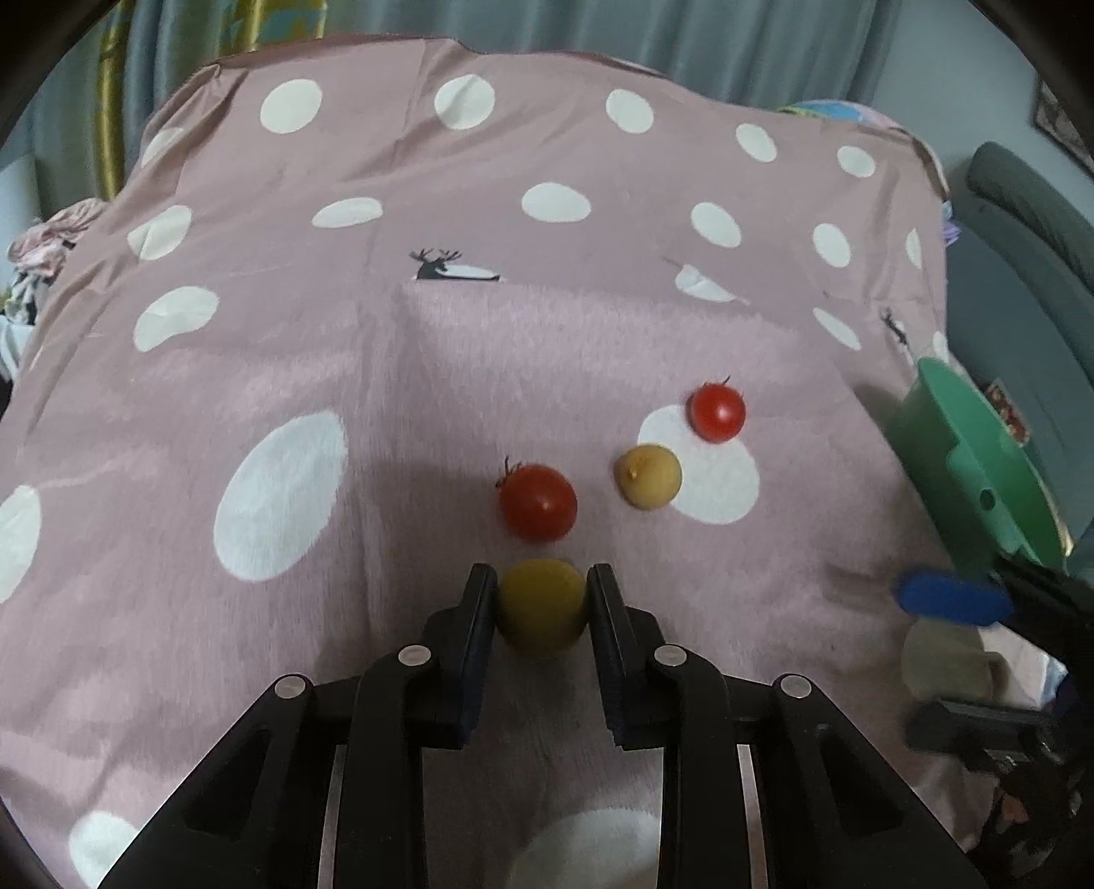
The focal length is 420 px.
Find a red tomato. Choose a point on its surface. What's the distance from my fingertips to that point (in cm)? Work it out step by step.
Where the fingertips would meet: pixel (542, 576), depth: about 13.1 cm
Red tomato: pixel (537, 502), depth: about 14.3 cm
Ahead = object depth - fingertip depth = 14.3 - 13.1 = 1.2 cm
Right of the fingertips: about -0.2 cm
Down from the fingertips: about -2.2 cm
Total distance = sqrt(ahead^2 + right^2 + down^2) = sqrt(1.2^2 + (-0.2)^2 + (-2.2)^2) = 2.5 cm
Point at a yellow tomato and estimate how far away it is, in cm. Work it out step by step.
Pixel: (647, 477)
Opposite edges: (633, 447), (665, 506)
Span in pixels = sqrt((665 - 633)^2 + (506 - 447)^2) = 67 px
Actual span: about 2.8 cm
Distance = focal length * actual span / span in pixels = 420 * 2.8 / 67 = 17.6 cm
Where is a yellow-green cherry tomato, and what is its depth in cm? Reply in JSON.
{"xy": [539, 606], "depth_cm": 10.4}
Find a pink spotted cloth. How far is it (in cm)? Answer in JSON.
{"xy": [342, 355], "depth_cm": 16.7}
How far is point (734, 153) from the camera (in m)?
0.408
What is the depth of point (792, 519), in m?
0.184
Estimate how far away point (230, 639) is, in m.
0.100
